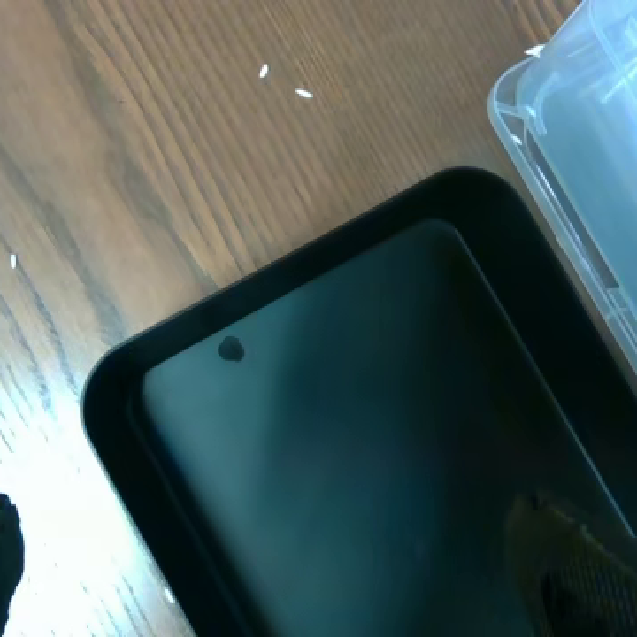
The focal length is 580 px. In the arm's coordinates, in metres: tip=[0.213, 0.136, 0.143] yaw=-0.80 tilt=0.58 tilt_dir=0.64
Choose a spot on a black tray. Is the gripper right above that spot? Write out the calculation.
Black tray: pixel (384, 390)
Where the gripper would land: (226, 439)
Gap right in the picture ≈ 0.069 m
Gap up in the picture ≈ 0.022 m
Picture right, in the arm's axes = (cos(yaw), sin(yaw)) = (cos(-0.80), sin(-0.80)) = (0.697, -0.717)
Picture up, in the arm's axes = (-sin(yaw), cos(yaw)) = (0.717, 0.697)
Move = gap right × picture right + gap up × picture up = 0.069 × (0.697, -0.717) + 0.022 × (0.717, 0.697) = (0.064, -0.034) m
Goal = tip + move = (0.213, 0.136) + (0.064, -0.034) = (0.277, 0.102) m
Length of the move = √(0.064² + (-0.034)²) = 0.072 m
Lined up (within 0.02 m)? 0.072 ≥ 0.02, so no
